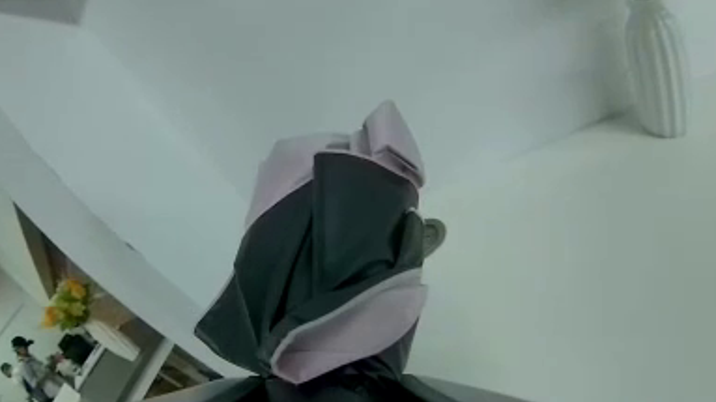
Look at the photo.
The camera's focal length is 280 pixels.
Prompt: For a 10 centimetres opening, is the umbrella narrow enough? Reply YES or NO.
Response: YES

